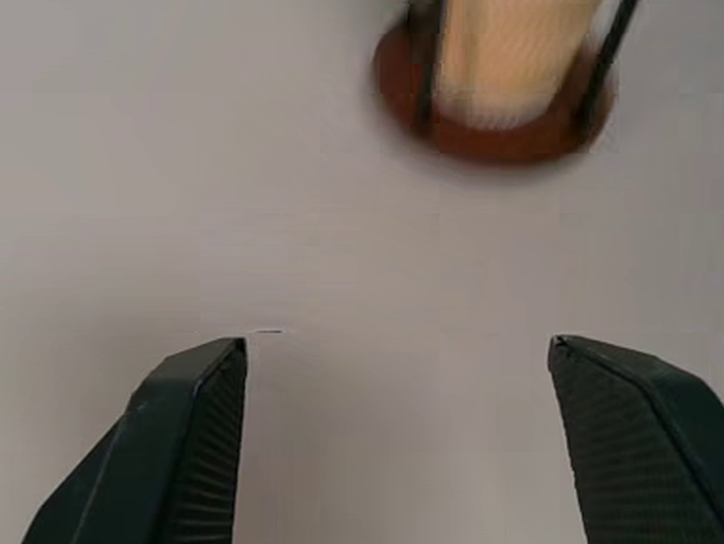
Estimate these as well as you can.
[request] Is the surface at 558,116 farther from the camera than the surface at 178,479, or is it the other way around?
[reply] The surface at 558,116 is further away.
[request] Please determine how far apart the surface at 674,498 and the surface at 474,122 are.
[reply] Around 0.251 m.
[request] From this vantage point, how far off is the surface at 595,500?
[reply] Around 0.090 m.
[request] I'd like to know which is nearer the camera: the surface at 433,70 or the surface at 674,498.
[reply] The surface at 674,498, it seems.
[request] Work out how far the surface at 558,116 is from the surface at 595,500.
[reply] ~0.240 m
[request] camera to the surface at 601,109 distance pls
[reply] It's 0.311 m away.
